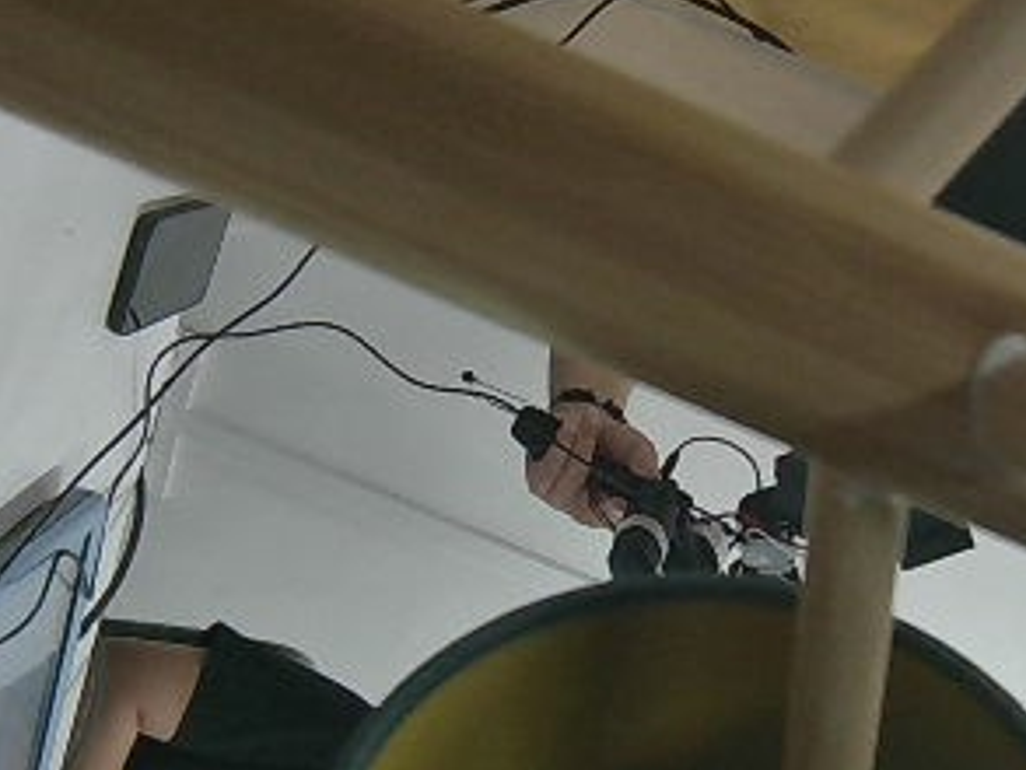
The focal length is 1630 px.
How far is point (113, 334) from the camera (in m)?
1.018
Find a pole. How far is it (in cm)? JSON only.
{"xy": [544, 155], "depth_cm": 13.4}
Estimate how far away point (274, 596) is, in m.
2.700
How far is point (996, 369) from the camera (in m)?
0.133
